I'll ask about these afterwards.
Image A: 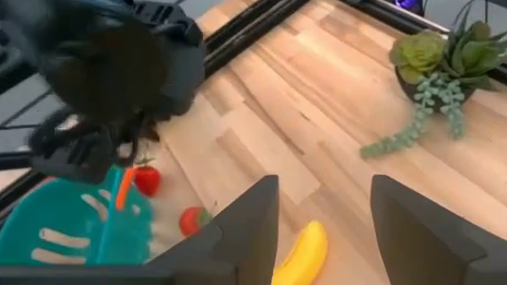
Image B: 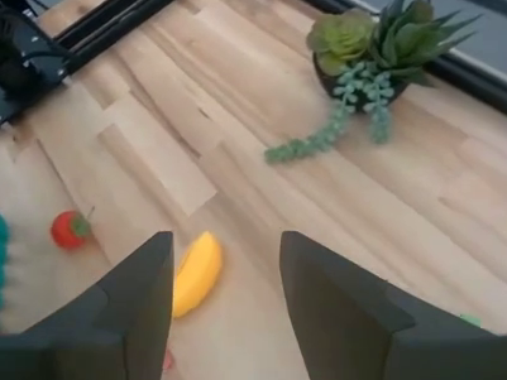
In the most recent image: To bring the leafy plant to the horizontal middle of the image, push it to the left.
